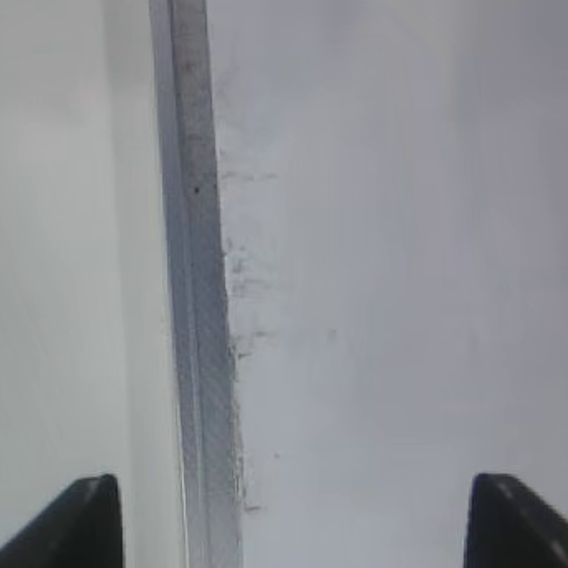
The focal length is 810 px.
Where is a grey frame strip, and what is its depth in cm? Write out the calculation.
Position in the image: (211, 494)
Opposite edges: (174, 347), (228, 344)
Size in the image = √((228 − 174)² + (347 − 344)²) = 54 px
Actual size ≈ 1.7 cm
Depth = focal length × actual size ÷ size in the image = 810 × 1.7 ÷ 54 = 25.5 cm
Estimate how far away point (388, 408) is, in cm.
25.4
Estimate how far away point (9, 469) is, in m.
0.251
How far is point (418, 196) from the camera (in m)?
0.256
